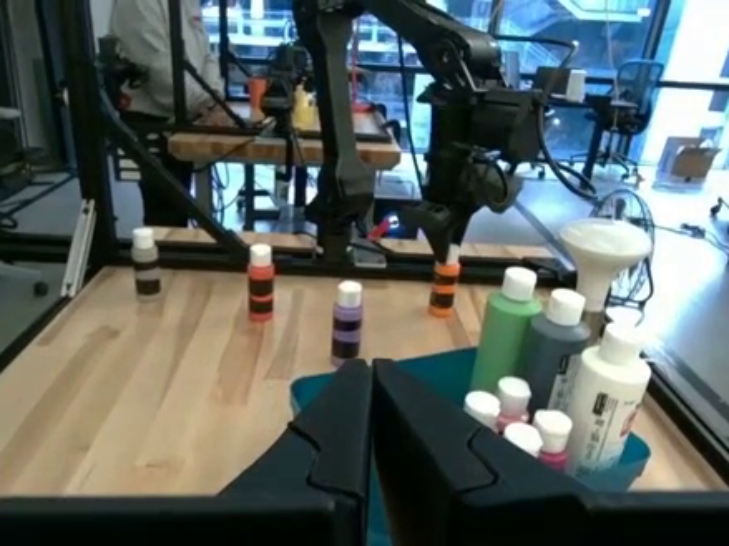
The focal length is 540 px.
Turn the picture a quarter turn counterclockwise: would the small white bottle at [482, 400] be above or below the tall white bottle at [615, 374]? below
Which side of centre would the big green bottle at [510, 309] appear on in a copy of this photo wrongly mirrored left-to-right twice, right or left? right
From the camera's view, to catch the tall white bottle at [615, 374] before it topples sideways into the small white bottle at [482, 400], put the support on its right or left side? left
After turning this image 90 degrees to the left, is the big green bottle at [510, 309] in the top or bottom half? top
